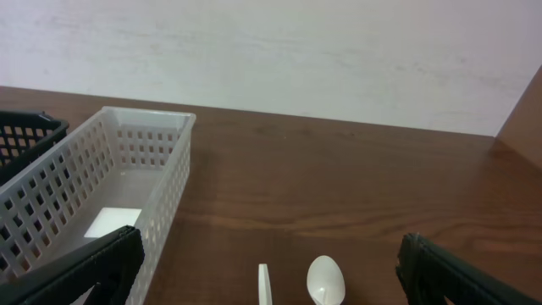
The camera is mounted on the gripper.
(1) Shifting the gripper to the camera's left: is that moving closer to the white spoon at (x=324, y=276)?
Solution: no
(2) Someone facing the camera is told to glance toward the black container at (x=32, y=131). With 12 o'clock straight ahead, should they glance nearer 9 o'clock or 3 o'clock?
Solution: 3 o'clock
